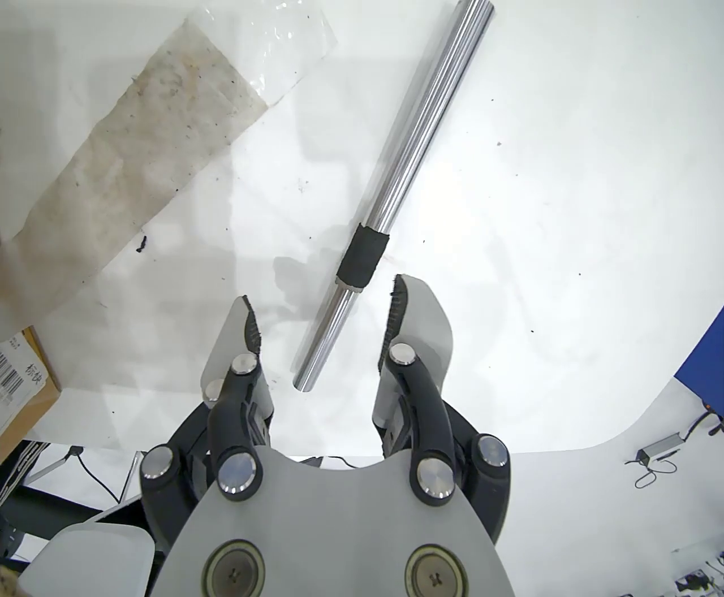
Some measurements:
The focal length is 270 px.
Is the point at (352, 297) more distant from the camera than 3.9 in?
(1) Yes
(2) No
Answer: (1)
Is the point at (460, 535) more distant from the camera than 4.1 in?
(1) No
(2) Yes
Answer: (1)
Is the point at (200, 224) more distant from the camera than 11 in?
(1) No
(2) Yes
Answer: (1)
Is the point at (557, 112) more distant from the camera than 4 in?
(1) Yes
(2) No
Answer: (1)
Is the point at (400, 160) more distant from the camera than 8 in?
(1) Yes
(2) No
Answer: (2)
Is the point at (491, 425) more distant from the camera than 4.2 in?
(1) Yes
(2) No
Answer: (1)
